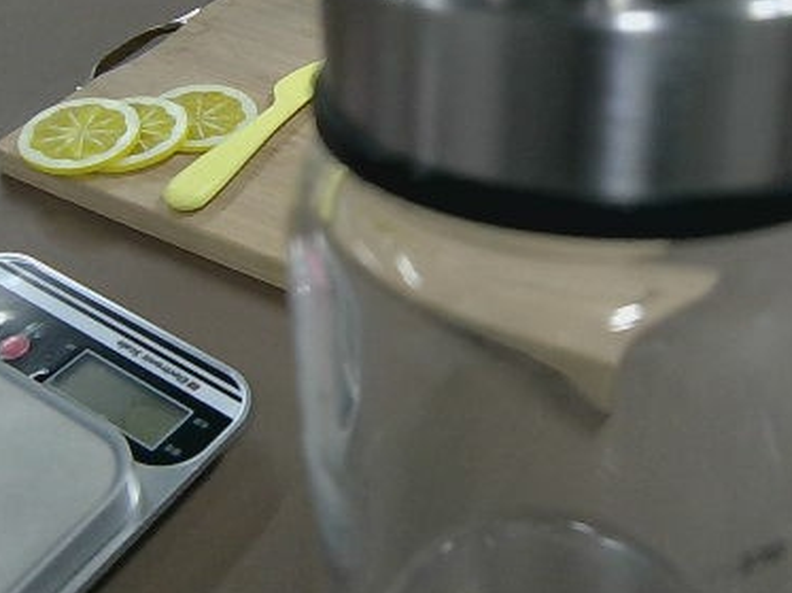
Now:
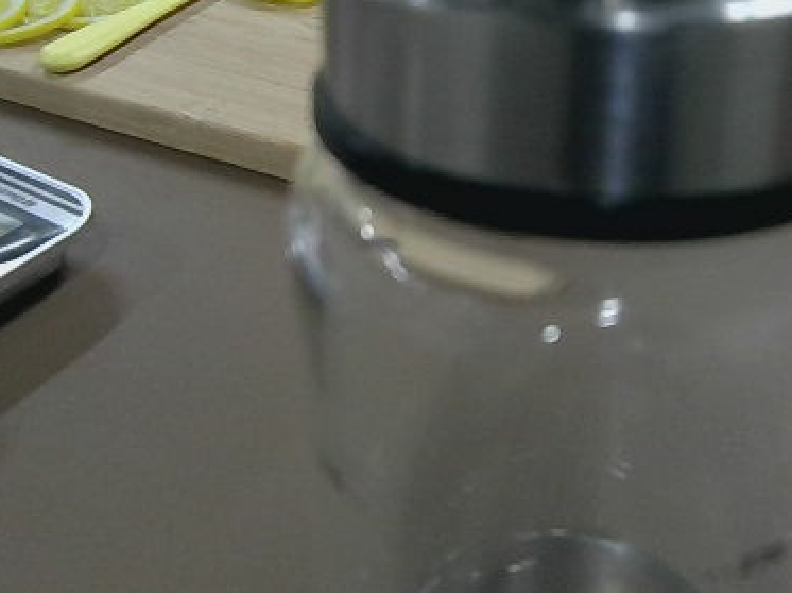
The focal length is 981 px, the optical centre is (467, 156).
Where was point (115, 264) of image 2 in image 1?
[261, 437]
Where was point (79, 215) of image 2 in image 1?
[240, 401]
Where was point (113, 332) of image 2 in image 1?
[276, 517]
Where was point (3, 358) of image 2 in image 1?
[186, 544]
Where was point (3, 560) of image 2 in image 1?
out of view
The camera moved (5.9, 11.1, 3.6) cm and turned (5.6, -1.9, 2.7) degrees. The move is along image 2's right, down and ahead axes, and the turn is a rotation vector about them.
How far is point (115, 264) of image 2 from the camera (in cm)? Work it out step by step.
Same point in image 1: (261, 437)
Lens distortion: small
Corrected for the turn = (261, 437) rotated by (-5.6, 1.9, -2.7) degrees = (304, 551)
Parallax in y = 551 - 264 = 287 px
Pixels from centre = 551 - 156 = 395 px
Depth = (focal length * move down - pixels from centre * move ahead) / parallax = (981 * 11.1 - 395 * 3.6) / 287 = (10889.1 - 1422) / 287 = 9467.1 / 287 = 33.0 cm
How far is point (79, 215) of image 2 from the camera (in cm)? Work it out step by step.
Same point in image 1: (240, 401)
Lens distortion: small
Corrected for the turn = (240, 401) rotated by (-5.6, 1.9, -2.7) degrees = (282, 514)
Parallax in y = 514 - 215 = 299 px
Pixels from centre = 514 - 156 = 358 px
Depth = (focal length * move down - pixels from centre * move ahead) / parallax = (981 * 11.1 - 358 * 3.6) / 299 = (10889.1 - 1288.8) / 299 = 9600.3 / 299 = 32.1 cm
